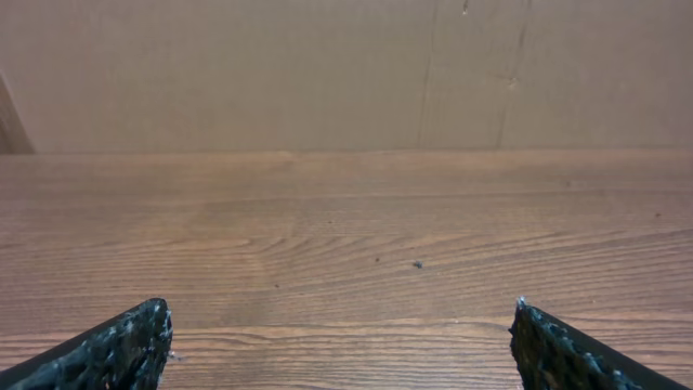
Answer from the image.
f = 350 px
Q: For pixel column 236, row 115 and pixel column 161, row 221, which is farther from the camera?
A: pixel column 236, row 115
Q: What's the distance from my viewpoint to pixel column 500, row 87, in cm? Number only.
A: 58.9
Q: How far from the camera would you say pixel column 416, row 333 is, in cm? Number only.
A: 29.3
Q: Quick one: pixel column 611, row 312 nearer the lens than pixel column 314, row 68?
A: yes
